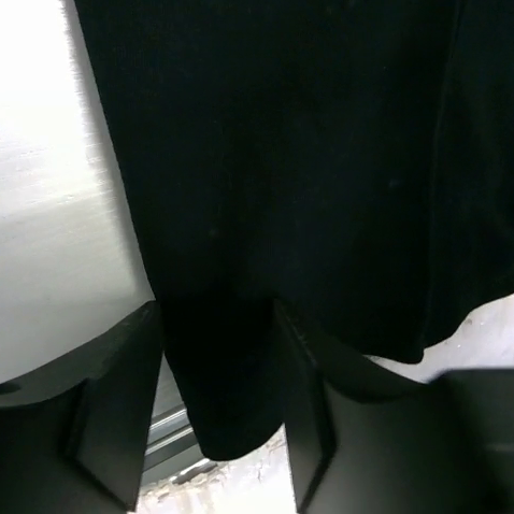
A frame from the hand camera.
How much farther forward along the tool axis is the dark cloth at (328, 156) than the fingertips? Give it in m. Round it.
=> 0.04 metres.
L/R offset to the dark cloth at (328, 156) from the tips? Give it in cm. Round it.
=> 4 centimetres to the right.
